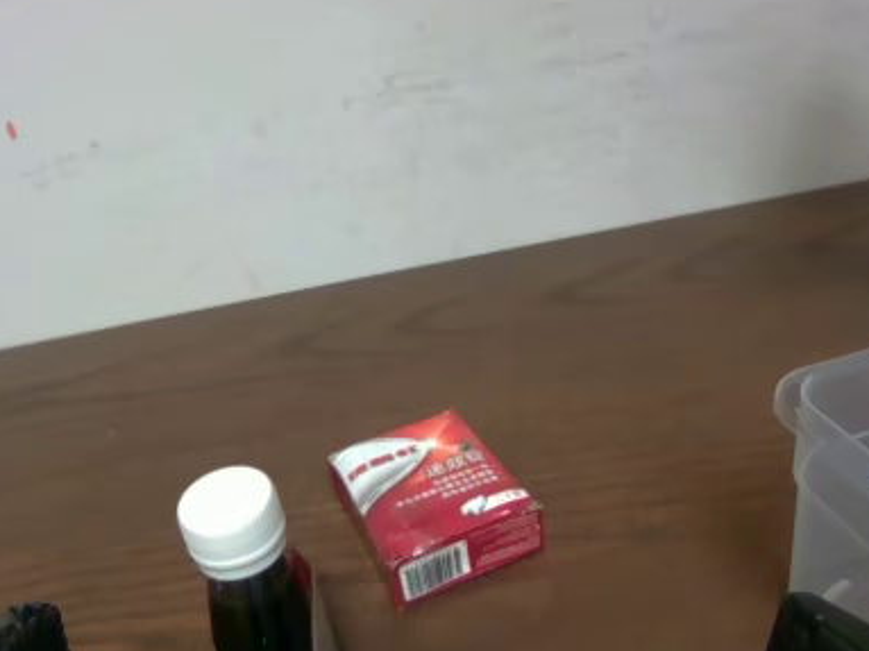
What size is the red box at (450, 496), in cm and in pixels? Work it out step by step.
Physical span ≈ 6.7 cm
Opposite edges: (366, 531), (506, 473)
Apparent span = sqrt((506 - 366)^2 + (531 - 473)^2) = 152 px
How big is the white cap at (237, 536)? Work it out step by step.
Physical span ≈ 3.4 cm
Opposite edges: (215, 471), (250, 574)
Apparent span = sqrt((250 - 215)^2 + (574 - 471)^2) = 109 px
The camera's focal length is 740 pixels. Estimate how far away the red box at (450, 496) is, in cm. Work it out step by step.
Distance from the camera = focal length * physical span / apparent span = 740 * 6.7 / 152 = 32.6 cm
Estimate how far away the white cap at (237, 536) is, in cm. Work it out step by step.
Distance from the camera = focal length * physical span / apparent span = 740 * 3.4 / 109 = 23.1 cm
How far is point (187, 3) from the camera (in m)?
0.502
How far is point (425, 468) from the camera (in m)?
0.339
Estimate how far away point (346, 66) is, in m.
0.535
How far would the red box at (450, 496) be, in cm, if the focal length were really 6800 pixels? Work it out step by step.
Distance from the camera = focal length * physical span / apparent span = 6800 * 6.7 / 152 = 299.7 cm
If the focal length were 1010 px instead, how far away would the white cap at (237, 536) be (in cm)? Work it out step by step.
Distance from the camera = focal length * physical span / apparent span = 1010 * 3.4 / 109 = 31.5 cm
